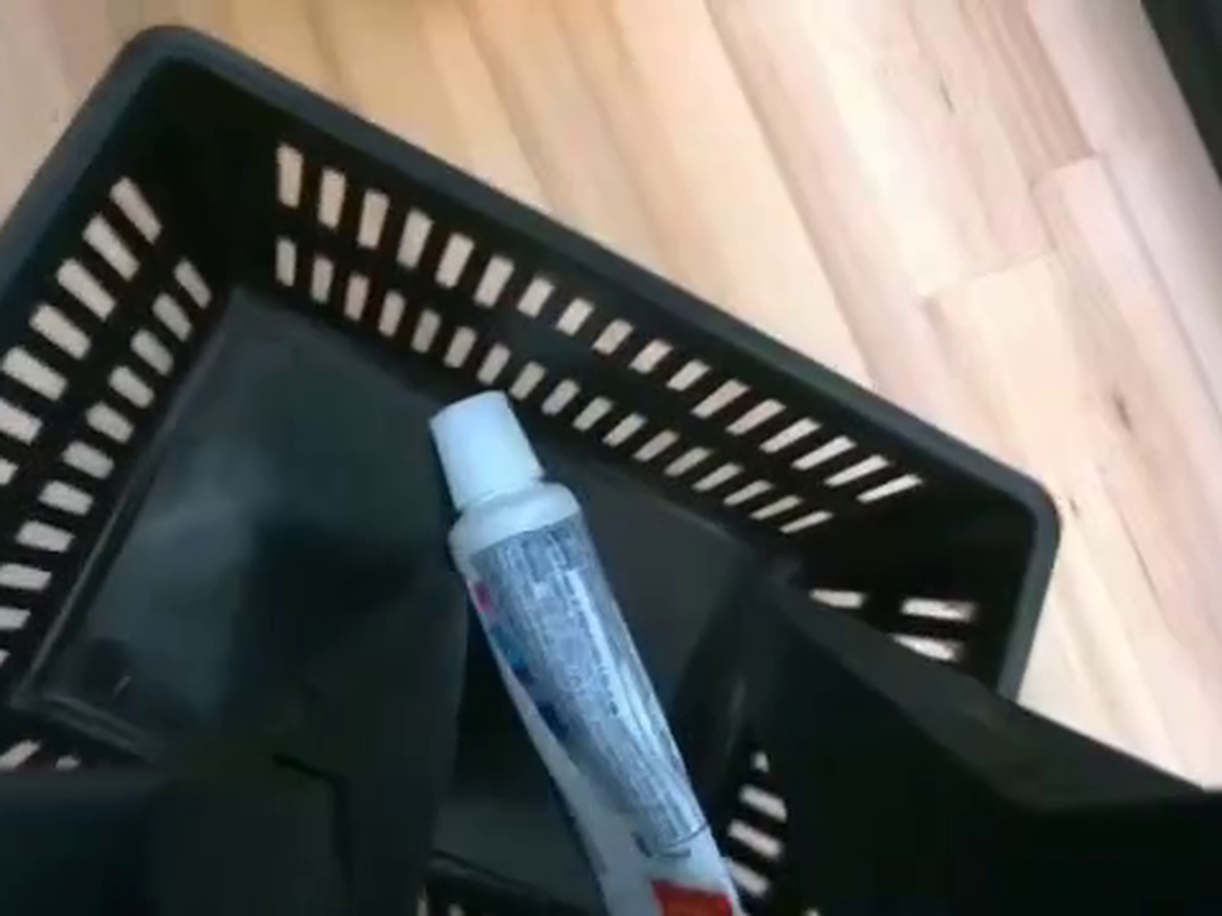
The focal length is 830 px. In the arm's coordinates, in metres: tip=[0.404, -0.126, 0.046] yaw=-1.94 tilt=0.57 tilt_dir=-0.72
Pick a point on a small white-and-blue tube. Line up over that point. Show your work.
Small white-and-blue tube: at (562, 636)
Where the gripper would land: (565, 605)
Gap right in the picture: about -0.001 m
Gap up in the picture: about -0.006 m
Picture right, in the arm's axes = (cos(yaw), sin(yaw)) = (cos(-1.94), sin(-1.94)) = (-0.361, -0.933)
Picture up, in the arm's axes = (-sin(yaw), cos(yaw)) = (0.933, -0.361)
Move = gap right * picture right + gap up * picture up = -0.001 * (-0.361, -0.933) + (-0.006) * (0.933, -0.361) = (-0.005, 0.003) m
Target = tip + move = (0.404, -0.126) + (-0.005, 0.003) = (0.399, -0.123) m
Length of the move = sqrt((-0.005)^2 + 0.003^2) = 0.006 m
Lined up to begin with (within 0.02 m)? 0.006 < 0.02, so yes
